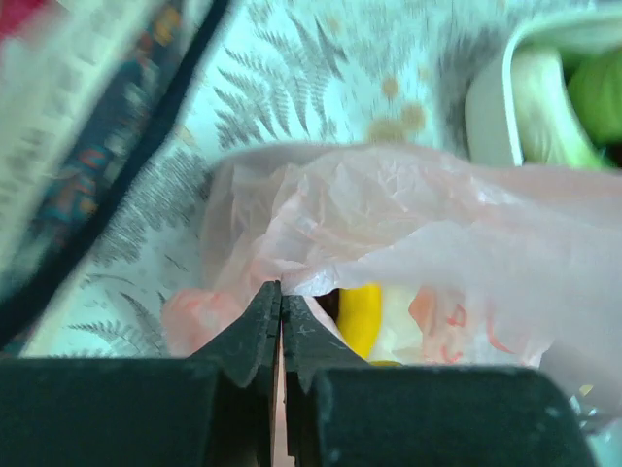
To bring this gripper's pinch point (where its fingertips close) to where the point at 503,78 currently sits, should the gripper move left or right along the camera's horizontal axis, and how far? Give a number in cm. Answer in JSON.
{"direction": "right", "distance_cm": 17.8}

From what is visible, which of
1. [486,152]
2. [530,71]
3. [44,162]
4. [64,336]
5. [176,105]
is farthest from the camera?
[486,152]

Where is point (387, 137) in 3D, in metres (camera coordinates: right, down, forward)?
(0.074, -0.094, 0.417)

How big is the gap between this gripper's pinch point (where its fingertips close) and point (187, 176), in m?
0.223

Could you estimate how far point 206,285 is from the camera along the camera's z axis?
34.0 cm

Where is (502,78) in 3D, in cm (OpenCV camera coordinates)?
(16.6, -13.5, 37.3)

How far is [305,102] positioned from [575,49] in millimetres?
273

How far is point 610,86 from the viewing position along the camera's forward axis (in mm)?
373

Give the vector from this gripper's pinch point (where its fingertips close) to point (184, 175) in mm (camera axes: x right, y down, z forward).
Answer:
(-94, -68, 191)

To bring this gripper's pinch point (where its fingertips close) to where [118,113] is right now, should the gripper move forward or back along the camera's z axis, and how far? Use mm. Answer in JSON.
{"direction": "forward", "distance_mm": 57}

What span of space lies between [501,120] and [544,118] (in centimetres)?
3.4

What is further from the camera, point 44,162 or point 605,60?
point 605,60

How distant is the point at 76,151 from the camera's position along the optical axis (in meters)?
0.182

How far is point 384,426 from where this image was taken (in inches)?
1.22

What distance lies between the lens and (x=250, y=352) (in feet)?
0.270

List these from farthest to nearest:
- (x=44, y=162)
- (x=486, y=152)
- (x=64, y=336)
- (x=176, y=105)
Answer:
1. (x=486, y=152)
2. (x=64, y=336)
3. (x=176, y=105)
4. (x=44, y=162)

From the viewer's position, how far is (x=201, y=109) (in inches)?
13.73

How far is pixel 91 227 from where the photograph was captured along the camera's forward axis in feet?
0.599

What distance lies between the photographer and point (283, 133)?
0.376m

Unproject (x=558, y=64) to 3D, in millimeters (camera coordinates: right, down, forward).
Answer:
(214, -146, 374)

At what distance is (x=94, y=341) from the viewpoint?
1.005 ft

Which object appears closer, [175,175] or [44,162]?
[44,162]

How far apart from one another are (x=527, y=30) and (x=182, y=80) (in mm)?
334

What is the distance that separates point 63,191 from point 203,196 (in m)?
0.164

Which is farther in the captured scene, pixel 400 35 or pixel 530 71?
pixel 400 35

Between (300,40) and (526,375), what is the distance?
15.86 inches

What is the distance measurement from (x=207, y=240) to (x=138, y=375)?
31.5cm
